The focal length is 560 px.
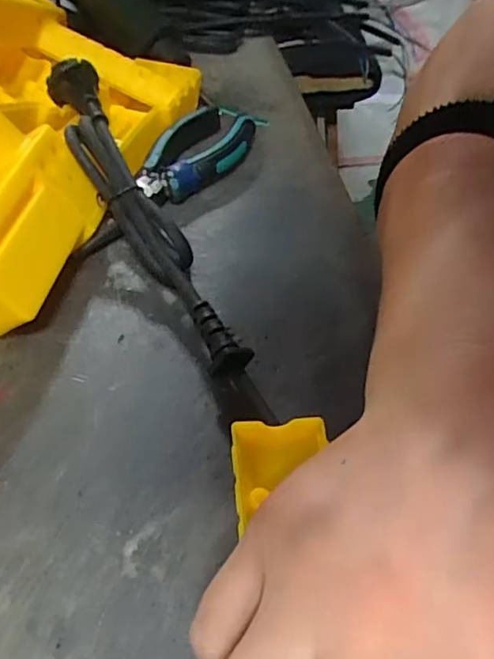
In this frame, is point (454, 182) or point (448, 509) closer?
point (448, 509)

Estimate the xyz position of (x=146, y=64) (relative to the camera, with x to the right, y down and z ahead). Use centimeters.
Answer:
(-6.9, -18.2, 38.8)

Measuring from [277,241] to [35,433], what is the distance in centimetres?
17.1

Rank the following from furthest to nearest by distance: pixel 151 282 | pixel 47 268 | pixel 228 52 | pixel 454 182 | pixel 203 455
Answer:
pixel 228 52 > pixel 151 282 > pixel 47 268 > pixel 203 455 > pixel 454 182

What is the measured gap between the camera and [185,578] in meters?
0.203

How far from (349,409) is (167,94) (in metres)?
0.251

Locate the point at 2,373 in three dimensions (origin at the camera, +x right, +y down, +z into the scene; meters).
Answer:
(-0.112, 0.020, 0.257)

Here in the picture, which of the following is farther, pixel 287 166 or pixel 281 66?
pixel 281 66

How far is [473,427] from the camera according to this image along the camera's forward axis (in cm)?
14.6

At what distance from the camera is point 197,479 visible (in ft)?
0.747

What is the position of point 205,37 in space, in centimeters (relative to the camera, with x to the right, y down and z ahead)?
(-3.6, -24.9, 48.1)

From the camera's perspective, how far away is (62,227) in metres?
0.283

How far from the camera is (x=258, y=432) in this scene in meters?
0.204

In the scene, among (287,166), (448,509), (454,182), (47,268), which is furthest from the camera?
(287,166)

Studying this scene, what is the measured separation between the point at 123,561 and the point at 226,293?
14.3 cm

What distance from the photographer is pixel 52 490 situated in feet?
0.727

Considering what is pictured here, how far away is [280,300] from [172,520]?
0.128 m

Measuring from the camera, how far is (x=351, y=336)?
0.920 feet

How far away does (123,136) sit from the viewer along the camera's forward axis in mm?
395

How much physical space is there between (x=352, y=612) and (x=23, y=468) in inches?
6.20

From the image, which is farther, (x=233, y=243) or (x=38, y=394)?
(x=233, y=243)

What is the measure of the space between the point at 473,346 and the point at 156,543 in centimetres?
13.3

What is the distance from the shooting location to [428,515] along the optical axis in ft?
0.415
